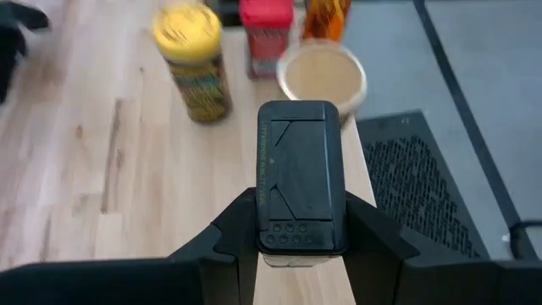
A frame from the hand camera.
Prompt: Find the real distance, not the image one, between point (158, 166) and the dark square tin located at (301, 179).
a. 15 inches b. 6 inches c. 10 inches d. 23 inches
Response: a

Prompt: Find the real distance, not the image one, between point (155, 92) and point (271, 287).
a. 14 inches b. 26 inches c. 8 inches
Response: a

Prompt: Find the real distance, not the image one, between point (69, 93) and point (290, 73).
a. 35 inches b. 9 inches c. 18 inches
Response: c

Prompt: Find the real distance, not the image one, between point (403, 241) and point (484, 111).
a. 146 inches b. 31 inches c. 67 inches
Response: c

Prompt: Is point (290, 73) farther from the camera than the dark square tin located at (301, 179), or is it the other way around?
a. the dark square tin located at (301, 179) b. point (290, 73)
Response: b

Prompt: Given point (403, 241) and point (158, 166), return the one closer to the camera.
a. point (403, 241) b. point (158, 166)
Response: a

